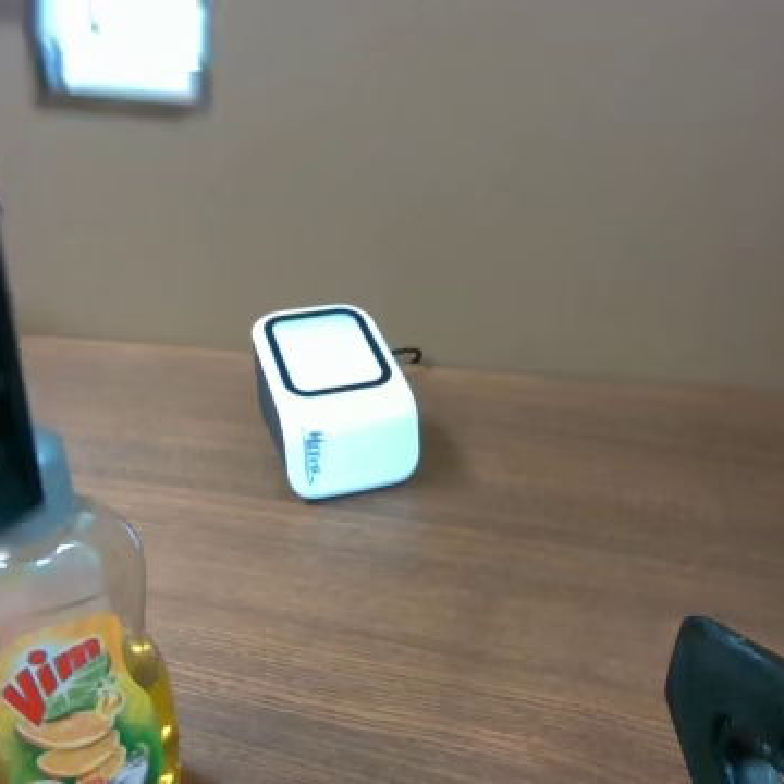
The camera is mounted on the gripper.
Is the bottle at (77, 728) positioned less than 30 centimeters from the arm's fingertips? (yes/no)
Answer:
Yes
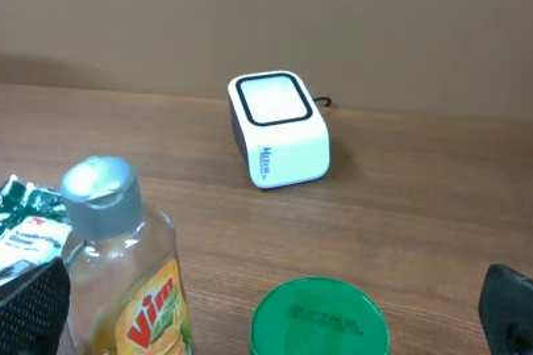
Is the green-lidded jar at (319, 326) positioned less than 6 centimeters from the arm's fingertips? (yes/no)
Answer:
No
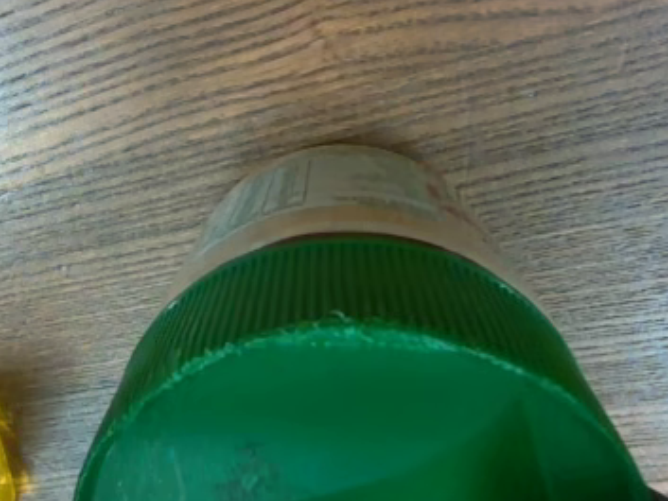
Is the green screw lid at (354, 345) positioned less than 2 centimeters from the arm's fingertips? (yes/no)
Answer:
No
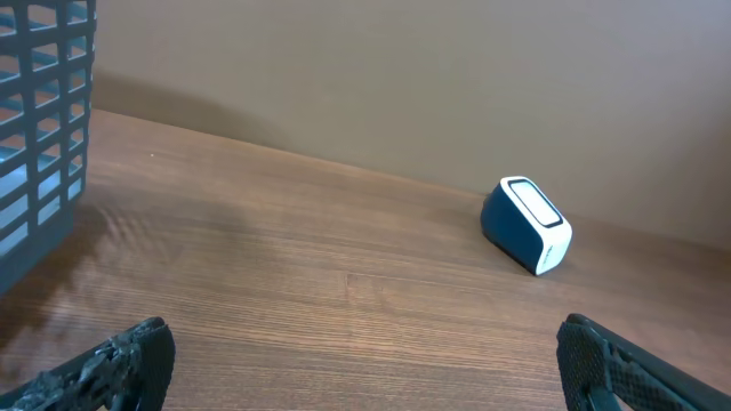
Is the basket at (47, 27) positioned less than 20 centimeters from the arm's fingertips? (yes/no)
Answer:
No
